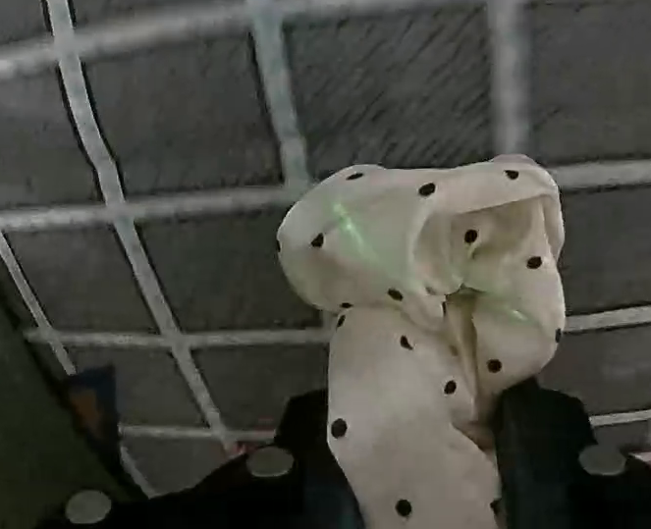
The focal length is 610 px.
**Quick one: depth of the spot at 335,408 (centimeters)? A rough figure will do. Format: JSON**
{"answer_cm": 9}

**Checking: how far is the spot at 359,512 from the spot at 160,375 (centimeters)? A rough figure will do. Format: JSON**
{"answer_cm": 8}

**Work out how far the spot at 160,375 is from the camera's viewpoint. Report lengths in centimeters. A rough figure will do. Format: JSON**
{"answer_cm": 15}

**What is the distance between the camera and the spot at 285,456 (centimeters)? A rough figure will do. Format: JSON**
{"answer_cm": 9}

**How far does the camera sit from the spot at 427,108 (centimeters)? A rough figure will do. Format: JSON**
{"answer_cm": 10}

